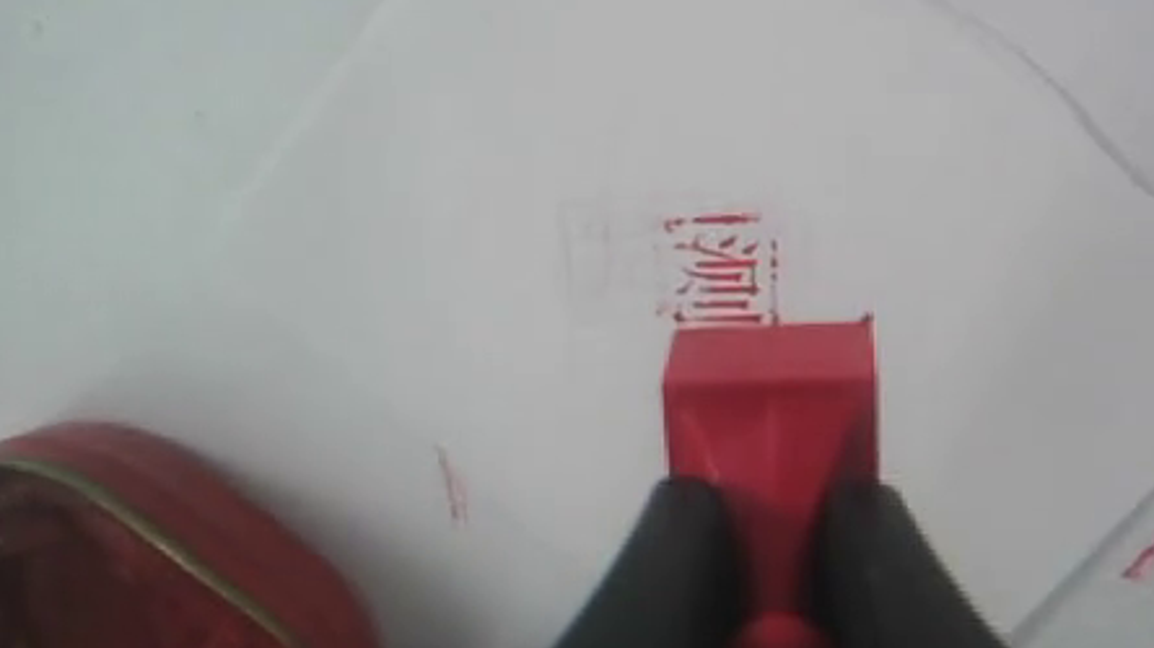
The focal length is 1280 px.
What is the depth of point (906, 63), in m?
0.197
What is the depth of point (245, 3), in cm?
20.5
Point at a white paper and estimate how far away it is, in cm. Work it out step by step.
Position in the image: (634, 45)
Edges: (535, 558), (954, 23)
Apparent span = √((954 − 535)² + (558 − 23)²) = 680 px
Actual span ≈ 11.3 cm
Distance from the camera = focal length × actual span ÷ apparent span = 1280 × 11.3 ÷ 680 = 21.3 cm
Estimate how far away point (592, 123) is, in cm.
20.3
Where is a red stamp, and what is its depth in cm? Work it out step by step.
Position in the image: (719, 252)
Edges: (667, 269), (776, 269)
Apparent span = 776 − 667 = 109 px
Actual span ≈ 1.8 cm
Distance from the camera = focal length × actual span ÷ apparent span = 1280 × 1.8 ÷ 109 = 21.1 cm
